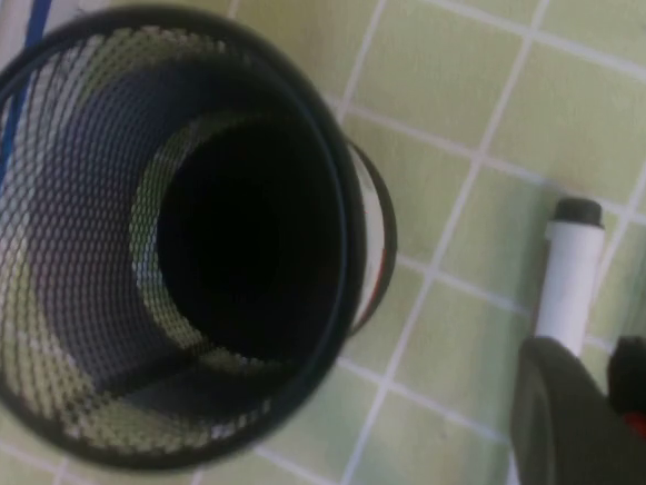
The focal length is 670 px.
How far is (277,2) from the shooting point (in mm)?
235

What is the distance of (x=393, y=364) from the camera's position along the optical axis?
0.225 metres

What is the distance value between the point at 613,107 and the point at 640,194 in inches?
1.12

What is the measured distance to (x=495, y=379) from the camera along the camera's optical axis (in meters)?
0.218

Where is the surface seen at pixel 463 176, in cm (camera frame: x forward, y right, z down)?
(22.1, 4.6, -2.2)

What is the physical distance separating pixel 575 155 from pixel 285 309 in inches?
4.19

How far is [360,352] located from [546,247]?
69 mm

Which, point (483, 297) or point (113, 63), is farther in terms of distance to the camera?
point (483, 297)

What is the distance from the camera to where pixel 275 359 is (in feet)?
0.746

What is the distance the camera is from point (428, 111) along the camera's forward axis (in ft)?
0.733

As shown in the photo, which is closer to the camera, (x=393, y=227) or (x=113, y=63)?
(x=113, y=63)

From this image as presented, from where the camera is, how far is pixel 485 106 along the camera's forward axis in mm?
220

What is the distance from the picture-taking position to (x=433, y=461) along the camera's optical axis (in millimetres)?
222

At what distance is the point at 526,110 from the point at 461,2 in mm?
41

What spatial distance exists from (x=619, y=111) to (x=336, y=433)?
139 millimetres

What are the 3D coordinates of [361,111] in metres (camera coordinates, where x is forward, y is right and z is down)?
(0.228, 0.013, -0.044)

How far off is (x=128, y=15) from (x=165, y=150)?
84 millimetres

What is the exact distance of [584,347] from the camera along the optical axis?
0.213 metres

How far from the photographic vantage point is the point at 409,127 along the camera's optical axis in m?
0.225

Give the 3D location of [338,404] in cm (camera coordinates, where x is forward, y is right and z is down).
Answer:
(22.9, 0.5, 5.5)

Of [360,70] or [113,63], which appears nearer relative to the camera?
[113,63]
